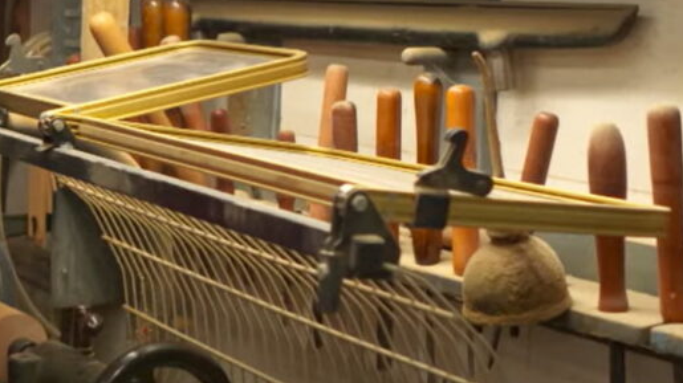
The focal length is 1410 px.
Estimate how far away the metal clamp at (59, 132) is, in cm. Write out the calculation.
Edges: (41, 137), (75, 137)
True size across the line of sight ≈ 4.7 cm
Size in pixels = 75 − 41 = 34 px
Depth = focal length × true size ÷ size in pixels = 1410 × 4.7 ÷ 34 = 194.9 cm
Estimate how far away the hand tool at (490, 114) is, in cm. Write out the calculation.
Edges: (480, 51), (501, 177)
True size across the line of sight ≈ 19.0 cm
Size in pixels = √((501 − 480)² + (177 − 51)²) = 128 px
Depth = focal length × true size ÷ size in pixels = 1410 × 19.0 ÷ 128 = 209.3 cm
